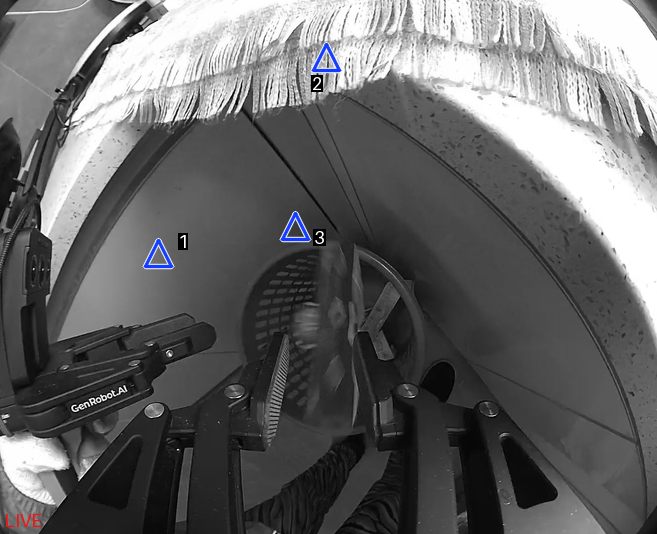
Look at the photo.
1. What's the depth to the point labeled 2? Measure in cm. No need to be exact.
8 cm
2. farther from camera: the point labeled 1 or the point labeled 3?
the point labeled 3
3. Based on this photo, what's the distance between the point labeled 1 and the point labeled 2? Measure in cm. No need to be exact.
29 cm
